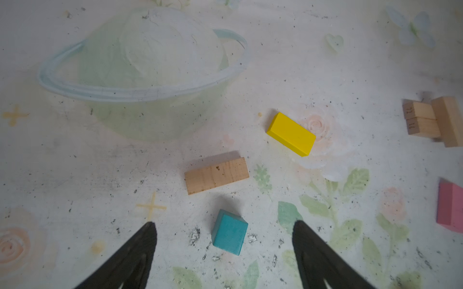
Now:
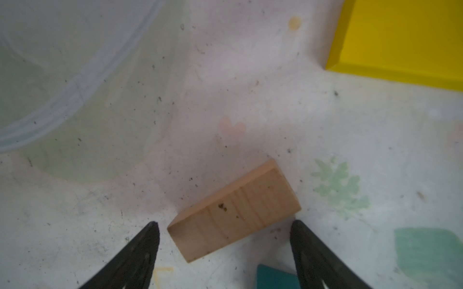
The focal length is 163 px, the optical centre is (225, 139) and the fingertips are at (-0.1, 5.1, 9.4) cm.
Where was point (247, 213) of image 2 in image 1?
[227, 173]
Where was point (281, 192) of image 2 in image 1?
[243, 167]
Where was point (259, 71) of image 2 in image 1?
[244, 123]
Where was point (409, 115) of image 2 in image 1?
[287, 158]
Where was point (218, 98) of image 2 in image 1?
[226, 126]
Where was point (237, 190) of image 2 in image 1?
[226, 162]
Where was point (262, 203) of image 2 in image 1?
[235, 170]
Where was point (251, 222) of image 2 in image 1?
[228, 178]
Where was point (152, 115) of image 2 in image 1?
[193, 120]
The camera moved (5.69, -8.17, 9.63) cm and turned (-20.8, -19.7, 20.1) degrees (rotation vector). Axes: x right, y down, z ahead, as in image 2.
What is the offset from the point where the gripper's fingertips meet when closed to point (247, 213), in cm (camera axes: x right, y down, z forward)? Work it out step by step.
In image 1: (227, 173)
Lens distortion: small
With the camera's turn undone = (227, 173) rotated by (20.8, 19.7, -20.1) degrees = (287, 101)
Shift in y = 101 − 213 = -112 px
Pixels from centre = 101 − 139 = -38 px
Depth = (focal length × move down − pixels from centre × move ahead) / shift = (163 × (-8.17) − (-38) × 9.63) / (-112) = (-1331.71 − (-365.94)) / (-112) = -965.77 / (-112) = 8.6 cm
Right of the camera ≈ 1.1 cm
Down from the camera ≈ 3.7 cm
Offset = (right, down, depth) − fingertips = (1.1, 3.7, 8.6) − (-0.1, 5.1, 9.4) = (1.2, -1.4, -0.8) cm
Between the fingers? maybe
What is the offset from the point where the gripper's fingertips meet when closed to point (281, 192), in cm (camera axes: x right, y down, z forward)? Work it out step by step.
In image 1: (243, 167)
Lens distortion: small
With the camera's turn undone = (243, 167) rotated by (20.8, 19.7, -20.1) degrees = (303, 88)
Shift in y = 88 − 192 = -104 px
Pixels from centre = 88 − 139 = -51 px
Depth = (focal length × move down − pixels from centre × move ahead) / shift = (163 × (-8.17) − (-51) × 9.63) / (-104) = (-1331.71 − (-491.13)) / (-104) = -840.58 / (-104) = 8.1 cm
Right of the camera = (x − centre x) × depth / focal length = (281 − 225) × 8.1 / 163 = 2.8 cm
Down from the camera = (y − centre y) × depth / focal length = (192 − 139) × 8.1 / 163 = 2.6 cm
Offset = (right, down, depth) − fingertips = (2.8, 2.6, 8.1) − (-0.1, 5.1, 9.4) = (2.9, -2.5, -1.3) cm
Between the fingers? no
